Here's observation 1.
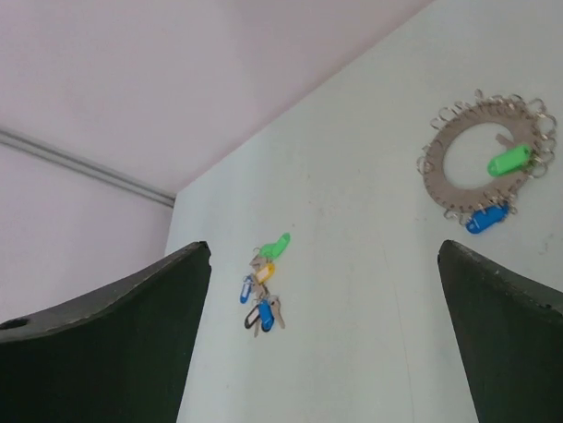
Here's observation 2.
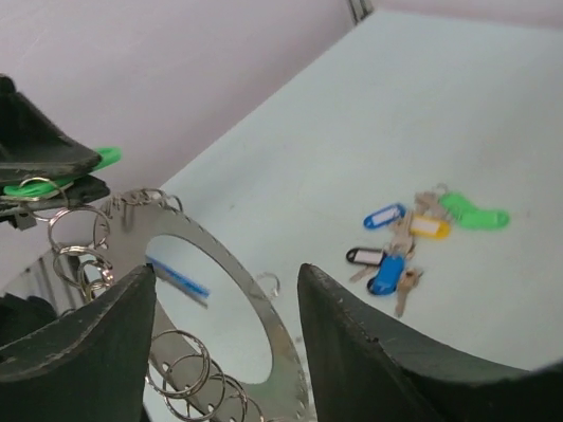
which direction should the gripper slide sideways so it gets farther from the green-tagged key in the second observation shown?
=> left
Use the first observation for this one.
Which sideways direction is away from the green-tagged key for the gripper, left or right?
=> left
